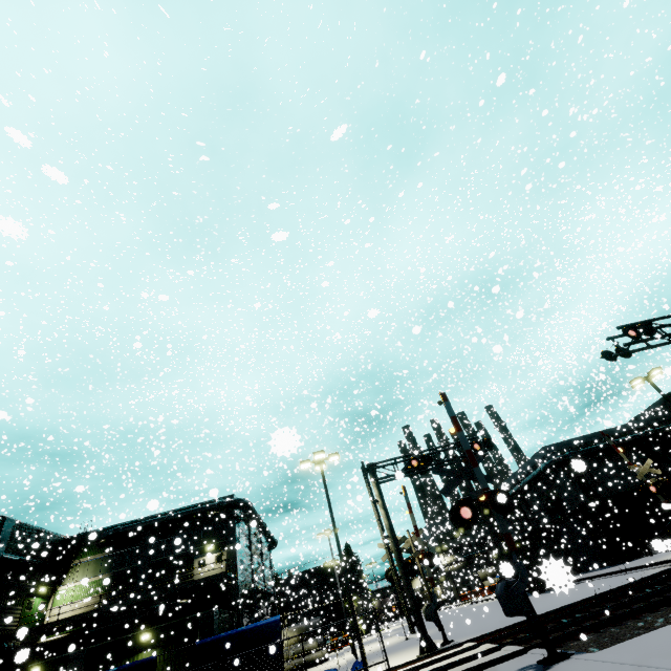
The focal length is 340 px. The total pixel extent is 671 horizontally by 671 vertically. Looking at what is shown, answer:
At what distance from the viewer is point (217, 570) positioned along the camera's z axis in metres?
31.1

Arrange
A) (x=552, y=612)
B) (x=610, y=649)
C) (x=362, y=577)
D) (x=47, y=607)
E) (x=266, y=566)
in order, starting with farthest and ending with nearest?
(x=362, y=577)
(x=266, y=566)
(x=47, y=607)
(x=552, y=612)
(x=610, y=649)

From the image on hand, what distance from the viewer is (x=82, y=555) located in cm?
3200

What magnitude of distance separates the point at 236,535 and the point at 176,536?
5855 mm

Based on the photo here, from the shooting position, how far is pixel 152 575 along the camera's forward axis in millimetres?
30938

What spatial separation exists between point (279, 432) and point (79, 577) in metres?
43.9

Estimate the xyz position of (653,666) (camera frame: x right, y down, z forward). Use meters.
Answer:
(5.46, 5.68, 5.76)

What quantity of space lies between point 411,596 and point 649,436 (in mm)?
34897

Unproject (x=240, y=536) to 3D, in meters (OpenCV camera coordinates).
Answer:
(-10.23, 21.64, 36.16)

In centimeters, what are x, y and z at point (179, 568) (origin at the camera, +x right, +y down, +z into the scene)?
(-1449, 2172, 3123)

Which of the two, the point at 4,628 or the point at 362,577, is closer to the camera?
the point at 4,628

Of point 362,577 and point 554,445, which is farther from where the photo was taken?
point 362,577

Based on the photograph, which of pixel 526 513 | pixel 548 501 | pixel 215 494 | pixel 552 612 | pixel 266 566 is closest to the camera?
pixel 215 494

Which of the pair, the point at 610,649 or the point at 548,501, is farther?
the point at 548,501

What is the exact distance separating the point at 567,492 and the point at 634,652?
108 ft

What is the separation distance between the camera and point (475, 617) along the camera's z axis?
96.8ft

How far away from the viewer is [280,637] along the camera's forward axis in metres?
15.8

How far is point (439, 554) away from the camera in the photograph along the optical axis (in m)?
75.4

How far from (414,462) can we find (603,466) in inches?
1105

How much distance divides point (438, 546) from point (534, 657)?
80.3 m

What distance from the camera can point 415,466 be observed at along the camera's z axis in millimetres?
20094

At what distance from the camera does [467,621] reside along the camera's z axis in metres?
12.7

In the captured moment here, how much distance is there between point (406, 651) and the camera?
1902 cm
